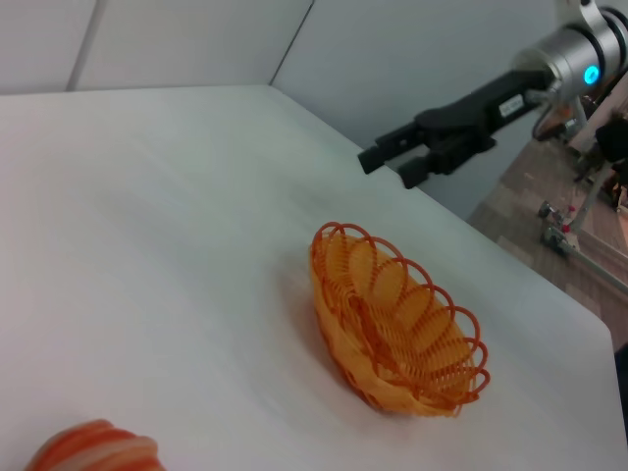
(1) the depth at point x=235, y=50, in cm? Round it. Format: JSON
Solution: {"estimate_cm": 77}
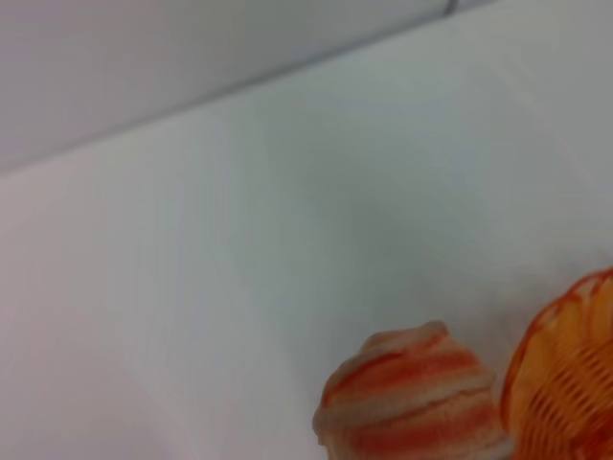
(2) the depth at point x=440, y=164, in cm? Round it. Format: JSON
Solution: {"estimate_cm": 43}
